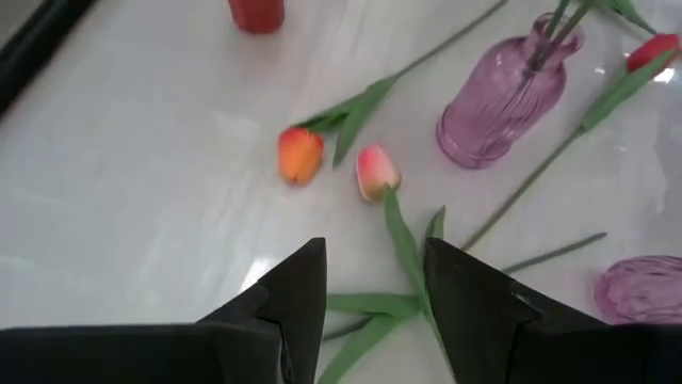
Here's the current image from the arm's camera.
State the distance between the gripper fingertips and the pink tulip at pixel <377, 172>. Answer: 15.8 cm
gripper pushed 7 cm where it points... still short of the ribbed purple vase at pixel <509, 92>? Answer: yes
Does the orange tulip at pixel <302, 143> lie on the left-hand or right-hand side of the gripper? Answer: left
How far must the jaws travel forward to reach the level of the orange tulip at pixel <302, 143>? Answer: 17.0 cm
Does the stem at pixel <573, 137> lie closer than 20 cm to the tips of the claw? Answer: no
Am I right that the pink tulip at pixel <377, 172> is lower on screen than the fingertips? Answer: no
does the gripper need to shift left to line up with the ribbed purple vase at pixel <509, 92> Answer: no
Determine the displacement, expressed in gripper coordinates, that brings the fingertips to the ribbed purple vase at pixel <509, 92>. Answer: 9.7 cm to the right, then 4.2 cm up, then 13.7 cm forward
